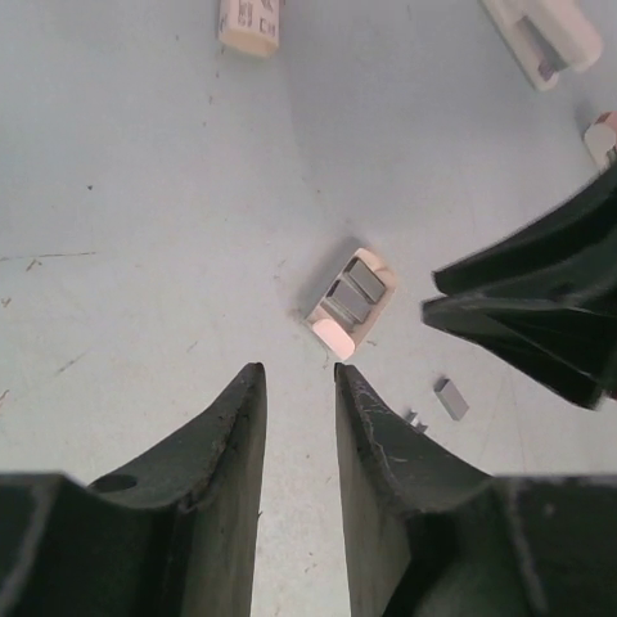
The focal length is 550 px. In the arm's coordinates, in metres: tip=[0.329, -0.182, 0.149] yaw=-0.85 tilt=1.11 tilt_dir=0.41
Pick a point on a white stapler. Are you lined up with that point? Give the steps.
White stapler: pixel (544, 34)
Where the gripper would land if lowered straight down: (152, 381)
Offset right in the image ≈ 0.273 m
Offset up in the image ≈ 0.258 m
Image right, in the arm's axes = (cos(yaw), sin(yaw)) = (cos(-0.85), sin(-0.85)) = (0.660, -0.751)
Image up, in the arm's axes = (-sin(yaw), cos(yaw)) = (0.751, 0.660)
Move = offset right · image right + offset up · image up = 0.273 · (0.660, -0.751) + 0.258 · (0.751, 0.660) = (0.374, -0.035) m
Goal = tip + move = (0.329, -0.182) + (0.374, -0.035) = (0.703, -0.217) m
Distance to move = √(0.374² + (-0.035)²) = 0.376 m
Lined up (within 0.02 m)? 0.376 ≥ 0.02, so no
